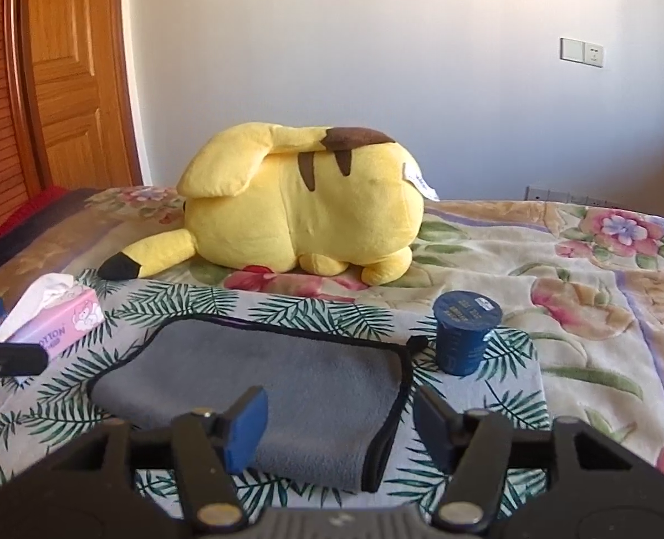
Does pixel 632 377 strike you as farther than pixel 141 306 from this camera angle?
No

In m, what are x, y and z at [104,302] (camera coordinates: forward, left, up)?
(0.526, 0.327, -0.042)

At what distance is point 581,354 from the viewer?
0.42m

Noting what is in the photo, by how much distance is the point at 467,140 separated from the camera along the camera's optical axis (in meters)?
1.43

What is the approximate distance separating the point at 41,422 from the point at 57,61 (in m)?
1.57

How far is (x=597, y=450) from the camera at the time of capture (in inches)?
2.70

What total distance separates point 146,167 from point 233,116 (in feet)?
1.86

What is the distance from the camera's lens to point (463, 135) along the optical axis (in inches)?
56.04

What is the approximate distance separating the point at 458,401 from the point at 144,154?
76.27 inches

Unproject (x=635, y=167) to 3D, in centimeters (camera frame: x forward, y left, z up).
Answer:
(122.5, -115.4, 41.9)

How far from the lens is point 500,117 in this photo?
134.2 cm

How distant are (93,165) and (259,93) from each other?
2.577 ft

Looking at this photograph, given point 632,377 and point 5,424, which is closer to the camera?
point 5,424

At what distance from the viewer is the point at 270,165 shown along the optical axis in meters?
0.60

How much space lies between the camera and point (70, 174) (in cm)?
141.8

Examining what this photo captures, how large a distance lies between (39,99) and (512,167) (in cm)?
183.1

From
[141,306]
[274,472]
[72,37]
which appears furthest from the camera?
[72,37]

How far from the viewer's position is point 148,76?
1.64 metres

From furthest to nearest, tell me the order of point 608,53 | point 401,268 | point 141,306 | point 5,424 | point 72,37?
point 72,37, point 608,53, point 401,268, point 141,306, point 5,424

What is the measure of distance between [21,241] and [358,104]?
123.5 cm

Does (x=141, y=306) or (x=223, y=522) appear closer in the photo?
(x=223, y=522)

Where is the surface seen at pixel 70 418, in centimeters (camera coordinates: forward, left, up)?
(33.1, 26.4, -14.4)

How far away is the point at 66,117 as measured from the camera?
1337 millimetres
